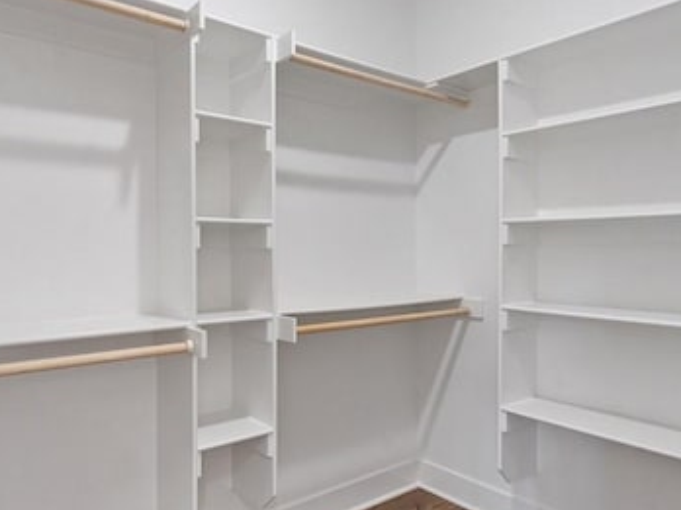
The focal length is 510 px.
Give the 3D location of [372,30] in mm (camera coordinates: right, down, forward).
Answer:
(145, -1191, 2728)

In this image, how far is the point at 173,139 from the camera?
1.75 meters

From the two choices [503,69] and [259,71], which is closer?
[259,71]

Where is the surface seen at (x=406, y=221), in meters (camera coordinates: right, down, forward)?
(0.33, -0.18, 2.87)

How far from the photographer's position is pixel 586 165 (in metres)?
2.33

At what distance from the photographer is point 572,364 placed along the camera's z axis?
2388 millimetres

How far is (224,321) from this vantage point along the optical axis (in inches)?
68.8

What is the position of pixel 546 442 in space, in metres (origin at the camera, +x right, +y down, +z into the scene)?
(0.90, 0.85, 2.47)

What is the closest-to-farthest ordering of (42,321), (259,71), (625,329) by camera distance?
(42,321) → (259,71) → (625,329)

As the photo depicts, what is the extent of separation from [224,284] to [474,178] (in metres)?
1.40

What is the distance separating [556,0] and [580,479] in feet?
6.89

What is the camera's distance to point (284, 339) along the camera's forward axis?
1.92 metres

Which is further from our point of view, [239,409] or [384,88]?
[384,88]

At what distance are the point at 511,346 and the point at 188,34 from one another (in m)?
1.85

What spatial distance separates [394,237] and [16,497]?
6.75ft

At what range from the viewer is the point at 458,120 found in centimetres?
275

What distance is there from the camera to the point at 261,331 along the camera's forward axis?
1.94 meters

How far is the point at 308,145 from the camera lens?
7.92 feet

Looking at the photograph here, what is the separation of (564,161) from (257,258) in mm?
1422

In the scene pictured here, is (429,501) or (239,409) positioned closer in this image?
(239,409)

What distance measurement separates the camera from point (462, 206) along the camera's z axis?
2.74 m

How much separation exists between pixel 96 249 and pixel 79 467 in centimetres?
78

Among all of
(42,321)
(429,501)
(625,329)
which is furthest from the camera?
(429,501)
